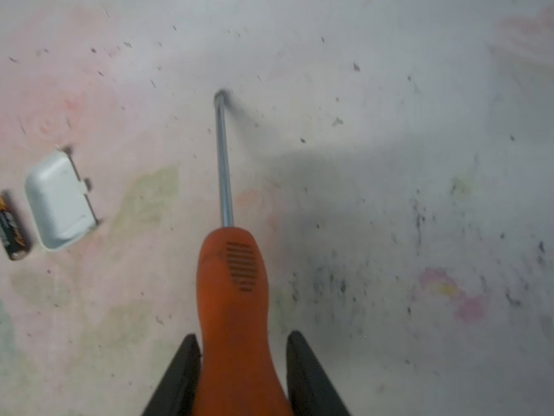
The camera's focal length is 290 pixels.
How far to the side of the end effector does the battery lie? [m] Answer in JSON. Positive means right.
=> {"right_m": -0.14}
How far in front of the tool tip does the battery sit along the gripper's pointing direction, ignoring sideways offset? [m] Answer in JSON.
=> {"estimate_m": 0.09}
